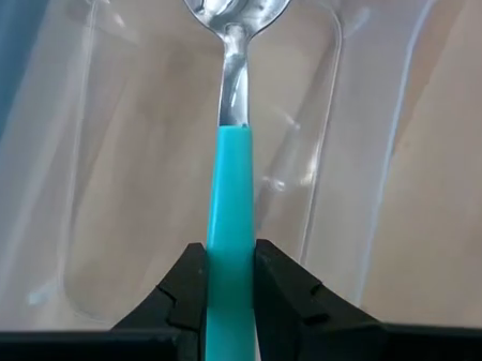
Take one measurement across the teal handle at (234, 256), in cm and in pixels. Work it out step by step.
Actual size ≈ 1.2 cm
Opposite edges: (208, 256), (252, 256)
Size in pixels = 252 - 208 = 44 px
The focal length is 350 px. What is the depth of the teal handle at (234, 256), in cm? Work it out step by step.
Depth = focal length × actual size / size in pixels = 350 × 1.2 / 44 = 9.5 cm
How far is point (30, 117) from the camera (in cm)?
17.4
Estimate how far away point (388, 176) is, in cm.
16.4
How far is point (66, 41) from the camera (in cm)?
17.0
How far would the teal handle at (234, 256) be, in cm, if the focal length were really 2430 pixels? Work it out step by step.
Depth = focal length × actual size / size in pixels = 2430 × 1.2 / 44 = 66.3 cm
